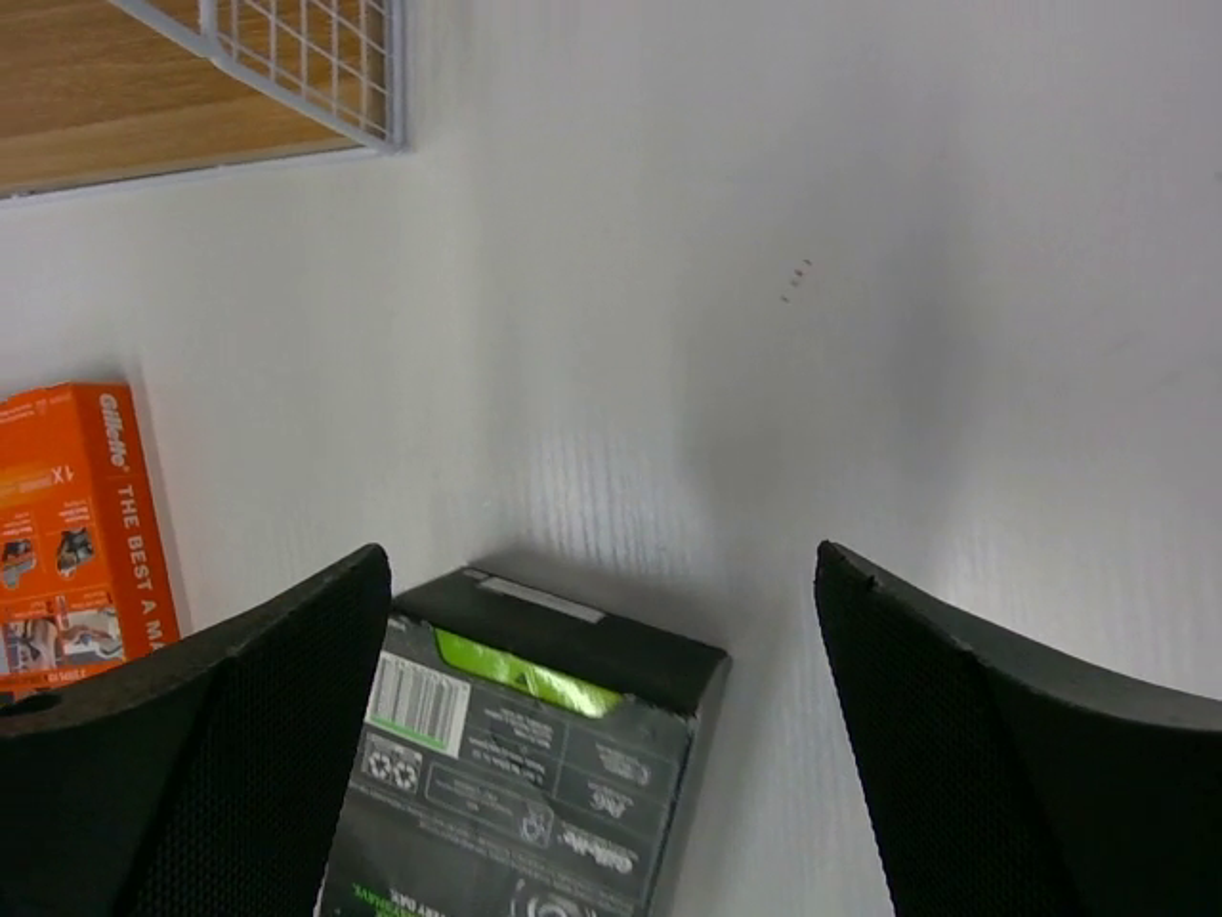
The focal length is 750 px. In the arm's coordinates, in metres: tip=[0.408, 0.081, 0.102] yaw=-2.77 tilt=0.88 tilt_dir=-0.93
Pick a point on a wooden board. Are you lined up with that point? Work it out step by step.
Wooden board: at (104, 100)
Going straight down, the gripper lands at: (687, 517)
Gap right in the picture: about -0.222 m
Gap up in the picture: about 0.155 m
Picture right, in the arm's axes = (cos(yaw), sin(yaw)) = (cos(-2.77), sin(-2.77)) = (-0.932, -0.363)
Picture up, in the arm's axes = (-sin(yaw), cos(yaw)) = (0.363, -0.932)
Move = gap right * picture right + gap up * picture up = -0.222 * (-0.932, -0.363) + 0.155 * (0.363, -0.932) = (0.263, -0.064) m
Target = tip + move = (0.408, 0.081) + (0.263, -0.064) = (0.671, 0.017) m
Distance to move = sqrt(0.263^2 + (-0.064)^2) = 0.271 m
Lined up (within 0.02 m)? 0.271 >= 0.02, so no
